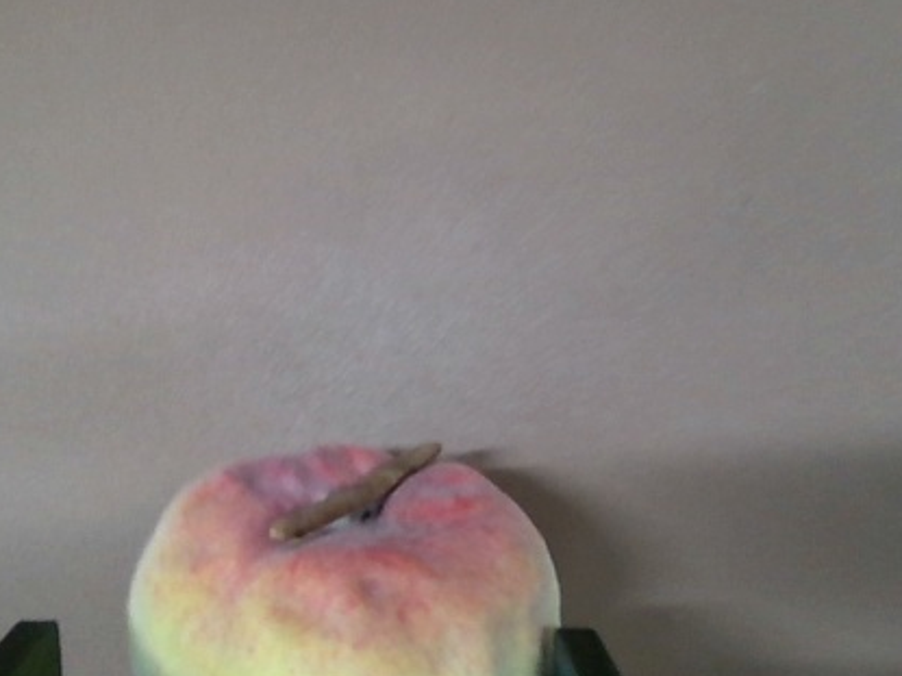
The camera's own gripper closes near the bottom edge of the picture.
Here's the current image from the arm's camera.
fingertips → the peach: 3.4 cm
